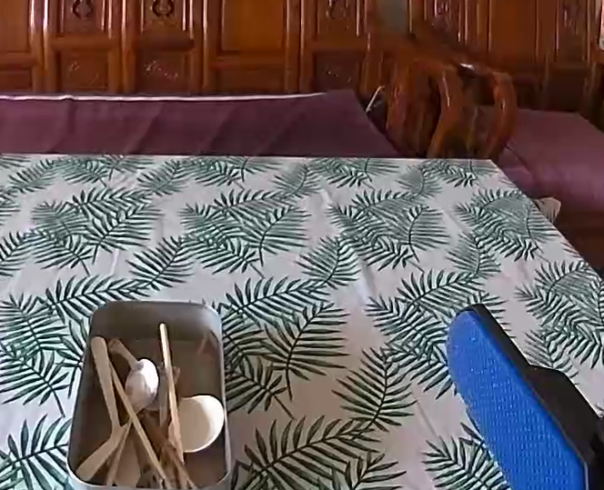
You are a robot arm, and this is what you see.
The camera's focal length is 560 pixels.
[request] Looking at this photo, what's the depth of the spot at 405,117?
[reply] roughly 125.0 cm
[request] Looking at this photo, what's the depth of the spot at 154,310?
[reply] roughly 53.0 cm
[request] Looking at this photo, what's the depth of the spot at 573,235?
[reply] roughly 118.6 cm
